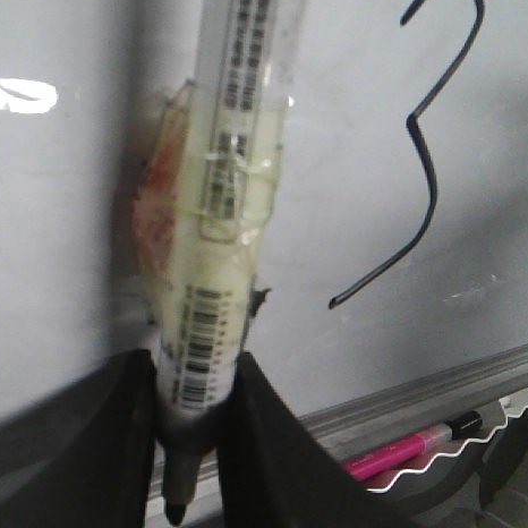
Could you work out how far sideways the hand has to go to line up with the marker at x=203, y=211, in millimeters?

2 mm to the right

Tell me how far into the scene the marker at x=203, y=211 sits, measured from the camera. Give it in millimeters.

85 mm

